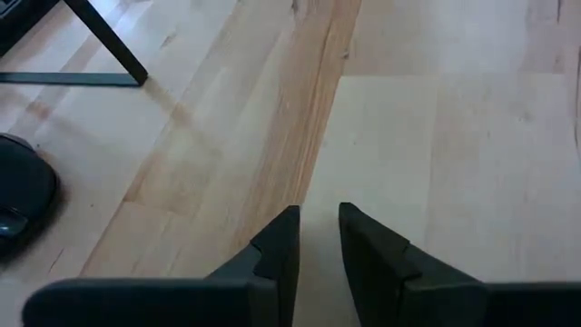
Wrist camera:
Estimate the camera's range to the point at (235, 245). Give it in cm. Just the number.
11.9
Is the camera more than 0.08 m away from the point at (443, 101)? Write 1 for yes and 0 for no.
1
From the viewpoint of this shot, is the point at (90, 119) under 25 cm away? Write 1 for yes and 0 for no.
1
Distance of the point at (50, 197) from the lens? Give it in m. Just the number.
0.147
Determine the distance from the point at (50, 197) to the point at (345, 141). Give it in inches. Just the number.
5.9
